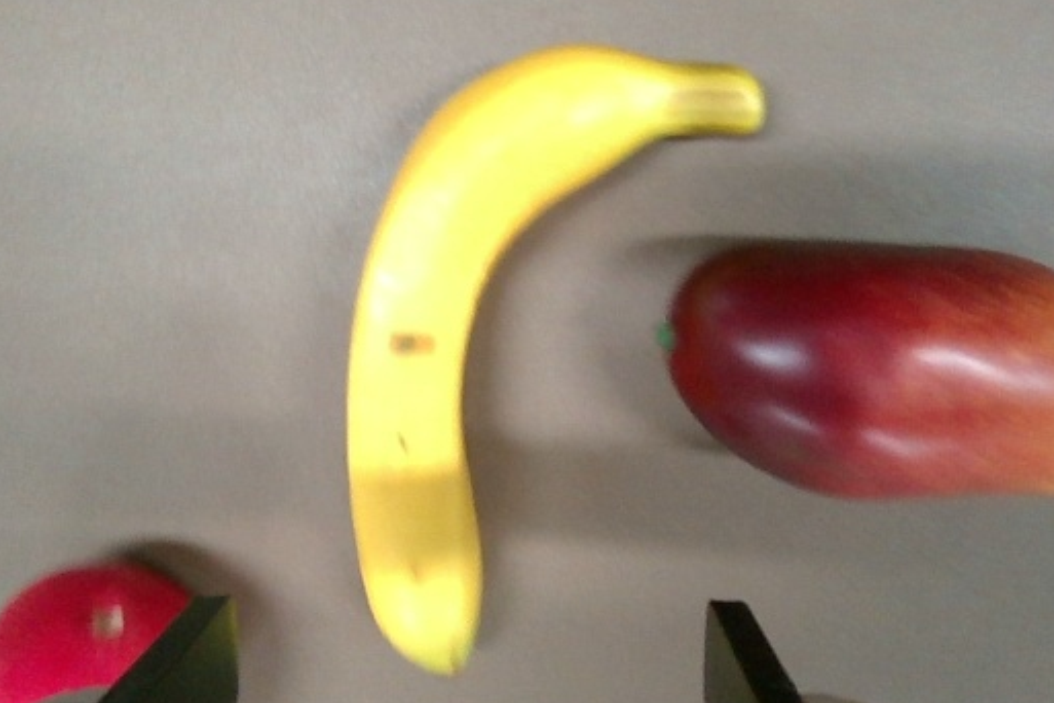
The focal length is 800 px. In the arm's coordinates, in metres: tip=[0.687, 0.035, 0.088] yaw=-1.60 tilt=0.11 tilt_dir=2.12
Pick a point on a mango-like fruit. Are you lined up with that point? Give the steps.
Mango-like fruit: pixel (915, 364)
Where the gripper would land: (513, 499)
Offset right in the image ~ 0.095 m
Offset up in the image ~ 0.054 m
Image right, in the arm's axes = (cos(yaw), sin(yaw)) = (cos(-1.60), sin(-1.60)) = (-0.029, -1.000)
Image up, in the arm's axes = (-sin(yaw), cos(yaw)) = (1.000, -0.029)
Move = offset right * image right + offset up * image up = 0.095 * (-0.029, -1.000) + 0.054 * (1.000, -0.029) = (0.051, -0.097) m
Goal = tip + move = (0.687, 0.035) + (0.051, -0.097) = (0.738, -0.062) m
Distance to move = sqrt(0.051**2 + (-0.097)**2) = 0.110 m
Lined up (within 0.02 m)? 0.110 >= 0.02, so no
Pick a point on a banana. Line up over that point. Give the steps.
Banana: pixel (422, 334)
Where the gripper would land: (513, 499)
Offset right in the image ~ -0.019 m
Offset up in the image ~ 0.057 m
Image right, in the arm's axes = (cos(yaw), sin(yaw)) = (cos(-1.60), sin(-1.60)) = (-0.029, -1.000)
Image up, in the arm's axes = (-sin(yaw), cos(yaw)) = (1.000, -0.029)
Move = offset right * image right + offset up * image up = -0.019 * (-0.029, -1.000) + 0.057 * (1.000, -0.029) = (0.058, 0.017) m
Goal = tip + move = (0.687, 0.035) + (0.058, 0.017) = (0.745, 0.052) m
Distance to move = sqrt(0.058**2 + 0.017**2) = 0.060 m
Already lined up (within 0.02 m)? 0.060 >= 0.02, so no
